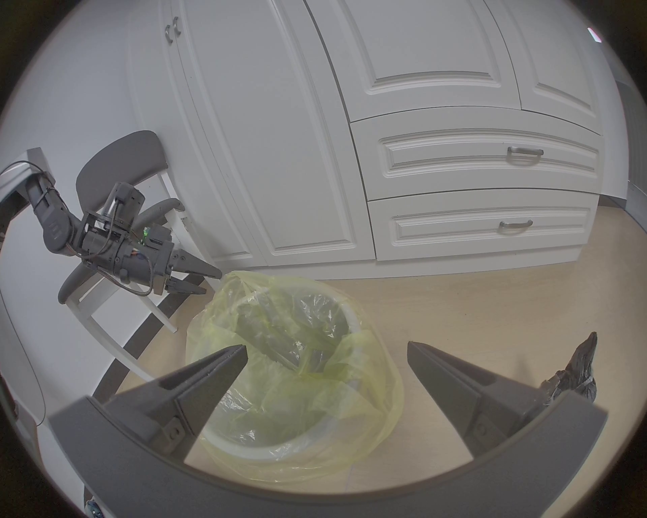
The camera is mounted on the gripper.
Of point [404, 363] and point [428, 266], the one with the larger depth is point [428, 266].
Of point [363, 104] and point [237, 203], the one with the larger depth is point [237, 203].
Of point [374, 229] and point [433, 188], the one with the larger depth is point [374, 229].
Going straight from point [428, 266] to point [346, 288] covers 268 millimeters.
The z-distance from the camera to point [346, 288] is 570 millimeters.
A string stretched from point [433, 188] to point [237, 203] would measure 556 millimeters.
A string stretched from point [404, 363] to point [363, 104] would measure 548 millimeters.
